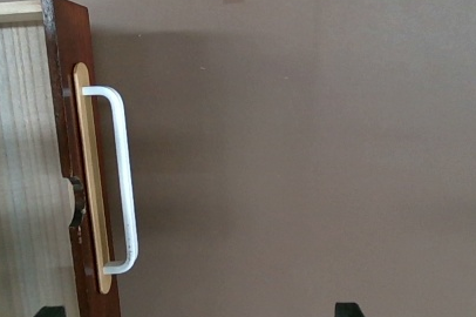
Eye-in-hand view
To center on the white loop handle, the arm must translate left.
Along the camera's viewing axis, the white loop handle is 41.8 centimeters out.
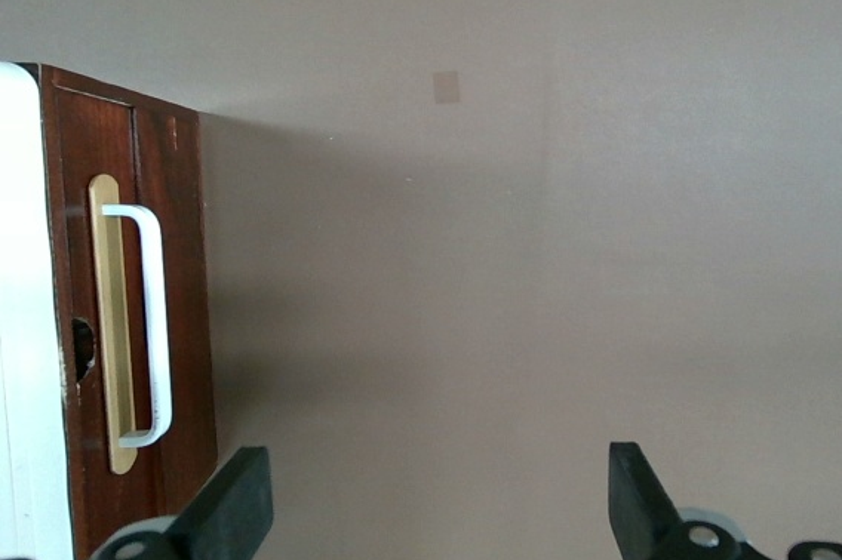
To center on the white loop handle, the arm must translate left.
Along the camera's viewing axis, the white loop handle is 39.2 centimeters out.
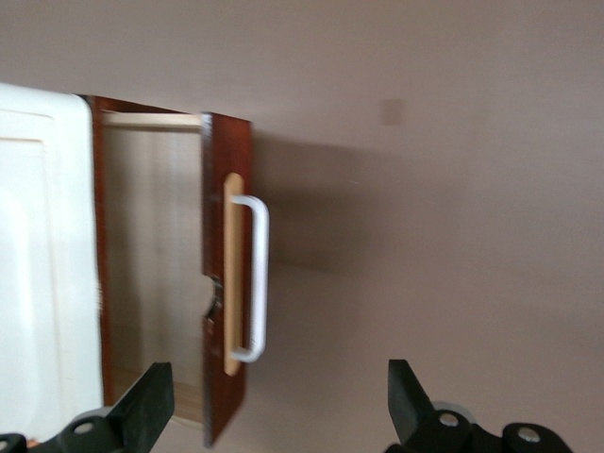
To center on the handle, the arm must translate left.
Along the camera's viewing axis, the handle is 38.6 centimeters out.
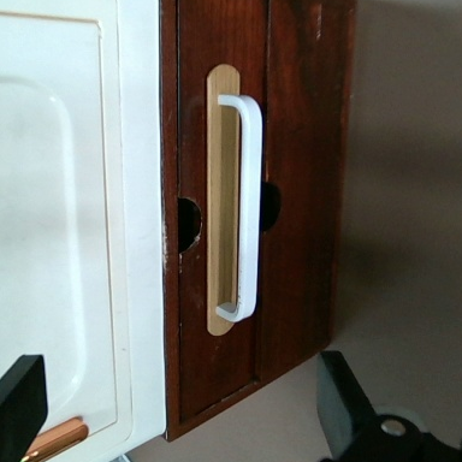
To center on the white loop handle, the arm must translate right.
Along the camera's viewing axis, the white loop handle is 31.0 centimeters out.
